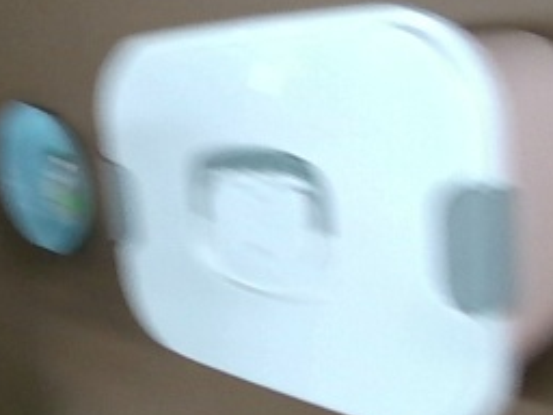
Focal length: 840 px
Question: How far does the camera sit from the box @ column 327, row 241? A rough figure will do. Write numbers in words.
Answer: forty-nine centimetres

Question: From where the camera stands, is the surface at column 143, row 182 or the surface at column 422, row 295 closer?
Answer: the surface at column 422, row 295

